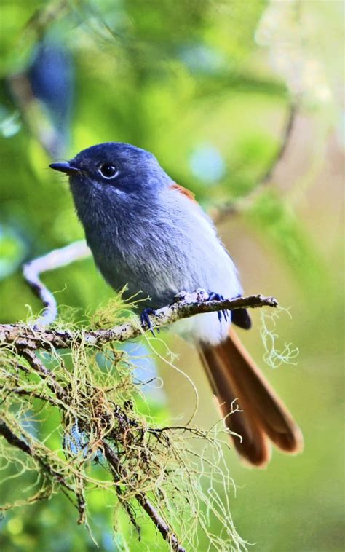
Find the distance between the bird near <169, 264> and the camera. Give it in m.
0.351
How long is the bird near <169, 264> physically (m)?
0.135
